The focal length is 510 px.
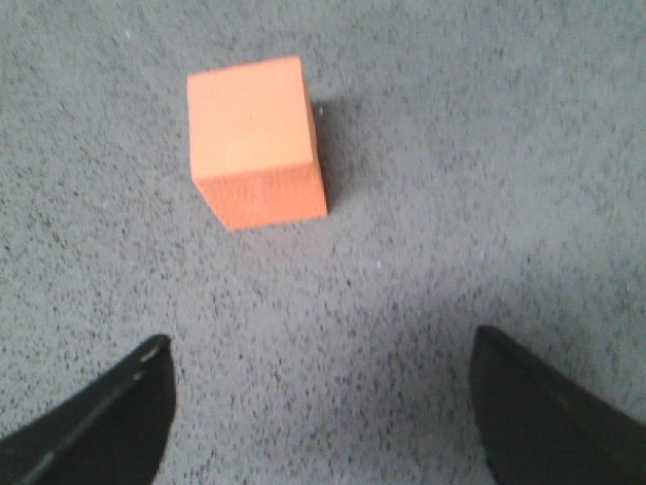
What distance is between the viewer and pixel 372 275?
10.83 inches

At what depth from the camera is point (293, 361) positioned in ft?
0.856

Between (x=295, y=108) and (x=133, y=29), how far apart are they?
7.69 inches

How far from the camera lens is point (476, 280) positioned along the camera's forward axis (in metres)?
0.268

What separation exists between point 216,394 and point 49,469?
0.194 m

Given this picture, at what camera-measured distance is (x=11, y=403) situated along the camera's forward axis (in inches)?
10.54

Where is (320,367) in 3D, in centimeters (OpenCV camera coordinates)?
(-0.1, 6.3, 25.8)

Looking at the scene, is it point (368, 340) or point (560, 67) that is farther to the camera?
point (560, 67)

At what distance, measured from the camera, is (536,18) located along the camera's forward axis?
335 millimetres

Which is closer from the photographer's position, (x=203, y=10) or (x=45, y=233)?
(x=45, y=233)

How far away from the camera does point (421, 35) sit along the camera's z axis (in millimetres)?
340

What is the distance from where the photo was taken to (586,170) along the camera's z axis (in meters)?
0.287

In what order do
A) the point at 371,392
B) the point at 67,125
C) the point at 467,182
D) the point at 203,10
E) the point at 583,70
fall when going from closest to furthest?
the point at 371,392
the point at 467,182
the point at 583,70
the point at 67,125
the point at 203,10

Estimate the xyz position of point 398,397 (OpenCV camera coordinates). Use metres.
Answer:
(0.037, 0.075, 0.248)

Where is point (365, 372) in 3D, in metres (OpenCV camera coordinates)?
(0.021, 0.065, 0.255)

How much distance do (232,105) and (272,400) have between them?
14.8cm

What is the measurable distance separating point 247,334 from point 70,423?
18.8 centimetres

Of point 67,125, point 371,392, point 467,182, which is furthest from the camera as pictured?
point 67,125

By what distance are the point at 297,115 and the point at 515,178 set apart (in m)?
0.132

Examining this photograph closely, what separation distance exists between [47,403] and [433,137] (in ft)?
0.849

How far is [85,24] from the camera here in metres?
0.376

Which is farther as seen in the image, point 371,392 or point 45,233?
point 45,233

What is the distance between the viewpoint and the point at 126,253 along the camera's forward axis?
29.6cm
